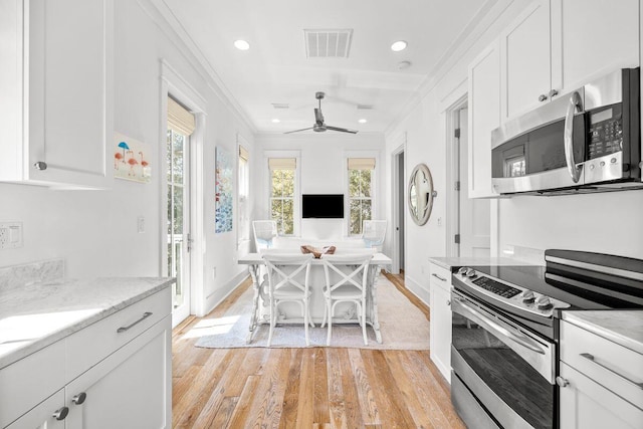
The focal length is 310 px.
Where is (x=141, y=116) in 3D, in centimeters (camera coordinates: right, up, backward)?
(-137, 75, -236)

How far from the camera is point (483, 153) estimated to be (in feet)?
7.04

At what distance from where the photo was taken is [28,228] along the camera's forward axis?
1.44m

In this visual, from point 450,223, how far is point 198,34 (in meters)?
3.24

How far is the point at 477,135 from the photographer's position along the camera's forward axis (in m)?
2.23

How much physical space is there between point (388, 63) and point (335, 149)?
3.13 metres

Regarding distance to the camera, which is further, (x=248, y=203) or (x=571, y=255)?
(x=248, y=203)

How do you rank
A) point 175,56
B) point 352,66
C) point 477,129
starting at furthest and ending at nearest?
1. point 352,66
2. point 175,56
3. point 477,129

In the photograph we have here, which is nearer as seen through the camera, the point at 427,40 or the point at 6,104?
the point at 6,104

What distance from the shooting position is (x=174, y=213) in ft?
10.5

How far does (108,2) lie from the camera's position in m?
1.46

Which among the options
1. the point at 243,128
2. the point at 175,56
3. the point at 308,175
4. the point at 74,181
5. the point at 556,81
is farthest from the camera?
the point at 308,175

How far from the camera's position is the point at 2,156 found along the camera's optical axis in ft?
3.43

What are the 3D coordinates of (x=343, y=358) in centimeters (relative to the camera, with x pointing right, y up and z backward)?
(18, -119, -256)

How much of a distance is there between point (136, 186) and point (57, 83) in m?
1.23

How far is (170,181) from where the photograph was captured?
312cm

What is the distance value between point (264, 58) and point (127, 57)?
5.14ft

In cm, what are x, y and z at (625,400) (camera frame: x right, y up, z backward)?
(84, -51, -86)

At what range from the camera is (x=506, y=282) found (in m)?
1.47

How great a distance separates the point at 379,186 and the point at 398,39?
12.4 feet

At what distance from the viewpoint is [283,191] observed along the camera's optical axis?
6.71 meters

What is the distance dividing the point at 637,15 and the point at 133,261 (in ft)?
9.69

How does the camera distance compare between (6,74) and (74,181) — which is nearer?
(6,74)
